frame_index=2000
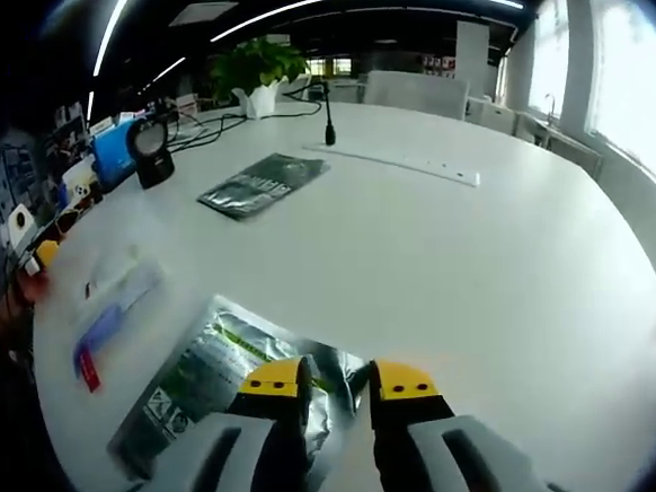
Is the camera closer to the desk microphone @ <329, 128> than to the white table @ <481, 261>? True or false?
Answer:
False.
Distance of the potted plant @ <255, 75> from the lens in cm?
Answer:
Approximately 61.8 cm.
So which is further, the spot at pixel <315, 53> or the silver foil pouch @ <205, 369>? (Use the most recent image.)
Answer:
The farther one is the spot at pixel <315, 53>.
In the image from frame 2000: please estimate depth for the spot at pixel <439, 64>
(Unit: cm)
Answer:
The depth is 370.9 cm.
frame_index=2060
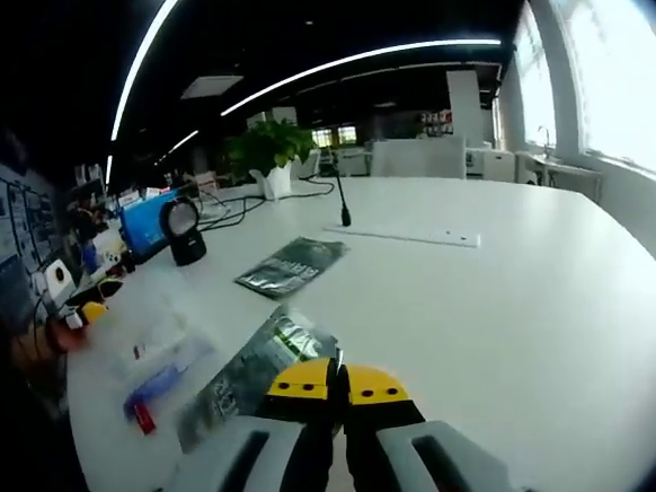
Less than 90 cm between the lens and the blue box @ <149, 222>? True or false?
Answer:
True.
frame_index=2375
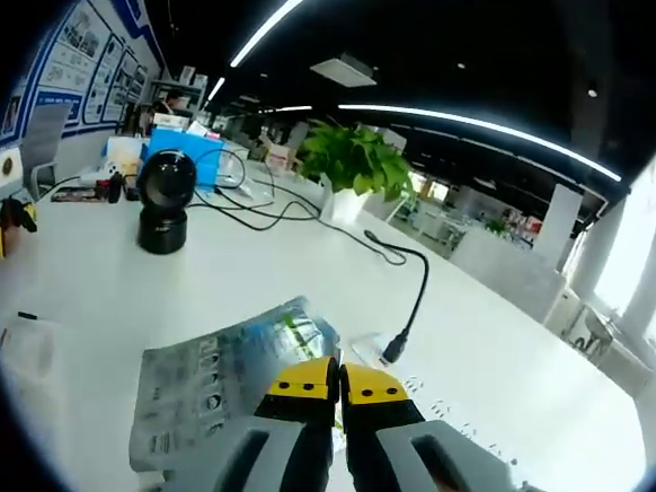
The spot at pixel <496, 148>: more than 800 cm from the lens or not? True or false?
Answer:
False.
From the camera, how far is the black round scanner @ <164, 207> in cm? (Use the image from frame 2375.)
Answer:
Close to 26.5 cm.
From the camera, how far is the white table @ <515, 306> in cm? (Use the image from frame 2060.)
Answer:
That's 19.2 cm.
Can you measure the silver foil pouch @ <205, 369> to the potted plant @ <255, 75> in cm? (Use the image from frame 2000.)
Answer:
82.9 cm or so.
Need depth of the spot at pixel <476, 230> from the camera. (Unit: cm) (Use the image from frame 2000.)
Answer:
I'd estimate 20.7 cm.
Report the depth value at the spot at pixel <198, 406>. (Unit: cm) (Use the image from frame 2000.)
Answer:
Maybe 9.7 cm.
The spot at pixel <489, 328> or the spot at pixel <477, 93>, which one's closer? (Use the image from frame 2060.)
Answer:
That would be the spot at pixel <489, 328>.
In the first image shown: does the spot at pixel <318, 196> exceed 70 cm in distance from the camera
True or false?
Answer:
False.
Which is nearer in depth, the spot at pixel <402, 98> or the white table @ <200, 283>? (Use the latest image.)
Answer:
That would be the white table @ <200, 283>.
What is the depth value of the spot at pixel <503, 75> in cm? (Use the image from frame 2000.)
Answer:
The camera is 305.5 cm from the spot at pixel <503, 75>.
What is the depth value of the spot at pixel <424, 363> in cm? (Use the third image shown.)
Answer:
24.8 cm.
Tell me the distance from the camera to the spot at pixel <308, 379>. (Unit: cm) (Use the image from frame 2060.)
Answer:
8.4 cm or so.
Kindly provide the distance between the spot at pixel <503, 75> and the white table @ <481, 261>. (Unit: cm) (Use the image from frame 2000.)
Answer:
It comes to 586.0 cm.
